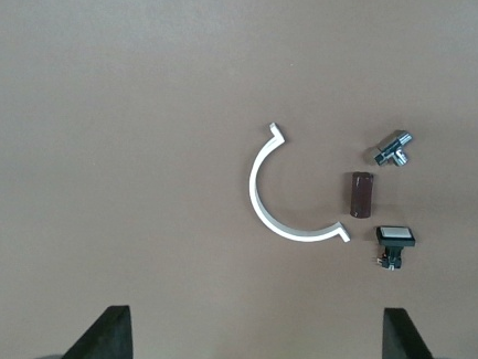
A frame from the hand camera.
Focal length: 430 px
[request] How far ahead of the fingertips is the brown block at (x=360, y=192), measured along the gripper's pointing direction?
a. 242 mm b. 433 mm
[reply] b.
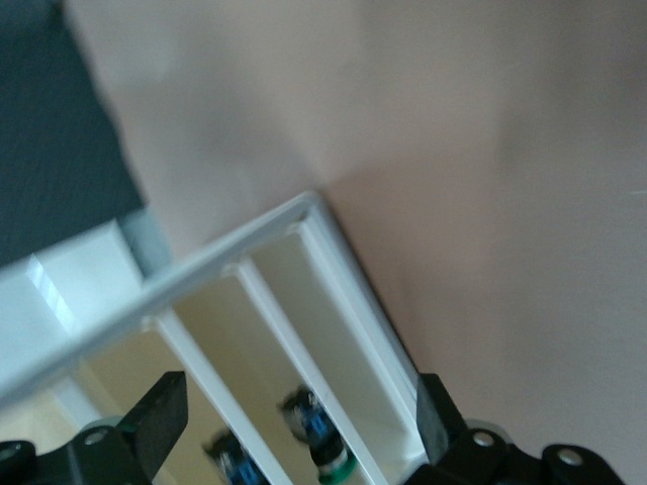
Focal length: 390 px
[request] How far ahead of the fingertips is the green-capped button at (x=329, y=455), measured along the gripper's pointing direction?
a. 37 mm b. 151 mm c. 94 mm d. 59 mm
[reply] b.
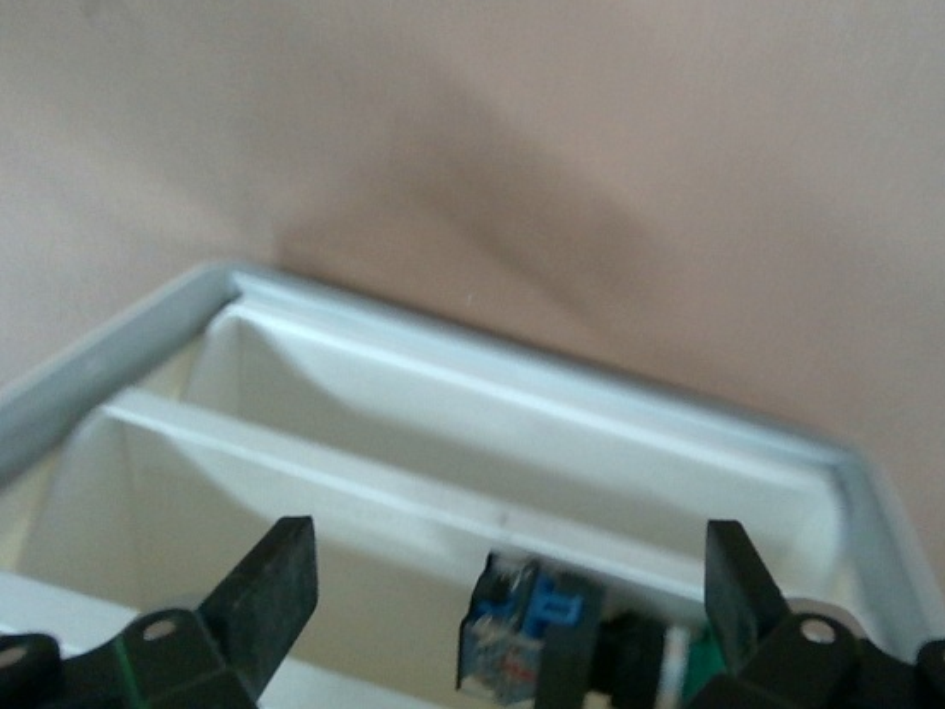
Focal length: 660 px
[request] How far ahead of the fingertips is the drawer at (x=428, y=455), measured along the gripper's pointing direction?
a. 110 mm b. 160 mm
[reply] a.
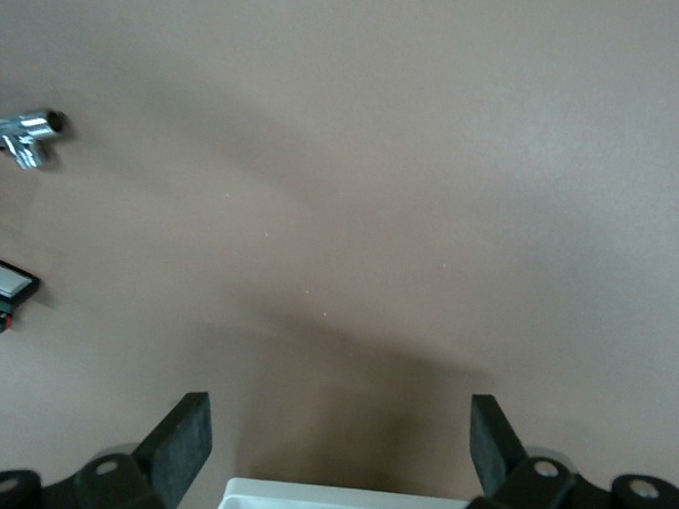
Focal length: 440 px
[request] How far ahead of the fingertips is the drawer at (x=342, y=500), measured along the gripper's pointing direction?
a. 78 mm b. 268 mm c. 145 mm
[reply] b.
